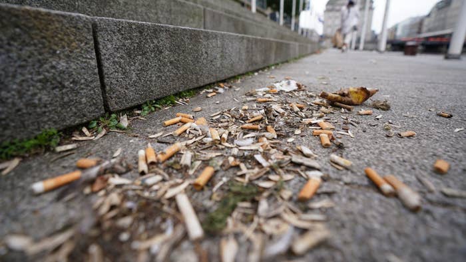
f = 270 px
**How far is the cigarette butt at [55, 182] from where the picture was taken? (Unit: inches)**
approx. 7.9in

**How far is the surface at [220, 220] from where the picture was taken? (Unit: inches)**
approx. 7.0in

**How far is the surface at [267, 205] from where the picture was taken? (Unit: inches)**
approx. 7.6in

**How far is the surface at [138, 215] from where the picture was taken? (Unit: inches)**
approx. 7.2in

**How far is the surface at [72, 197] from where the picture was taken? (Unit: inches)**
approx. 7.6in

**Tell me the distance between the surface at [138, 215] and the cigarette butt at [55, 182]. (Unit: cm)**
approx. 7.2cm

